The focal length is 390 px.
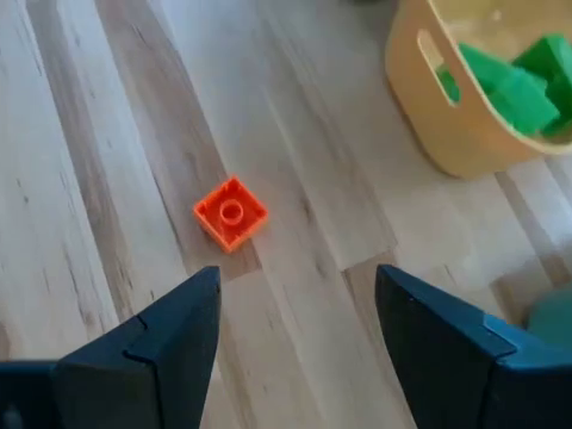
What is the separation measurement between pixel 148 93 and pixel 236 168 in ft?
0.262

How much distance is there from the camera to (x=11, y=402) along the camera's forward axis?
3.5 centimetres

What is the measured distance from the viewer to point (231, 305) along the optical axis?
0.228 m

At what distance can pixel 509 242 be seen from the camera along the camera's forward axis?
0.889ft

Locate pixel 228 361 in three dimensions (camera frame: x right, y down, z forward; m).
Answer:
(-0.033, 0.084, 0.219)

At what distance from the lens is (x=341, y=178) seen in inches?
10.36

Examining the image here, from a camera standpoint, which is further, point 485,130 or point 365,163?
point 365,163

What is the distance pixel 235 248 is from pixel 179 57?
144mm

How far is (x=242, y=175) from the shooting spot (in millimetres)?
252

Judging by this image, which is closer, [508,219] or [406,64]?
[406,64]

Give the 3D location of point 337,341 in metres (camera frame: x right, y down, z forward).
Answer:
(0.031, 0.076, 0.232)

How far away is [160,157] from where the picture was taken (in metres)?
0.245

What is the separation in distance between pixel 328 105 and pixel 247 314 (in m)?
0.155

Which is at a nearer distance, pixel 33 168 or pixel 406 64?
pixel 33 168

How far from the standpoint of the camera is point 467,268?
10.22 inches

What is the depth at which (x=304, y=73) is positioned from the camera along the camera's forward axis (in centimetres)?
28.2

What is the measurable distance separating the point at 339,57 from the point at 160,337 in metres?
0.272

